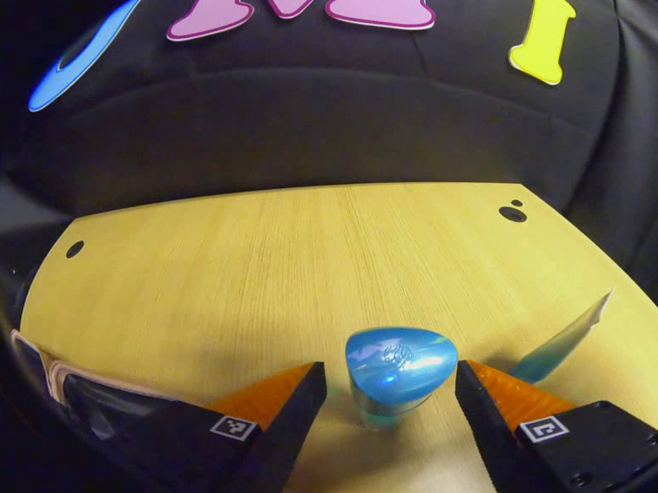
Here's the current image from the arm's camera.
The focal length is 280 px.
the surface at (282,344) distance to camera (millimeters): 236
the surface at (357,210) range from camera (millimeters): 418
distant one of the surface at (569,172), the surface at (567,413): surface at (569,172)
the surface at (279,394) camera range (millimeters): 110
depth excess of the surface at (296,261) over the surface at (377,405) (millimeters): 235
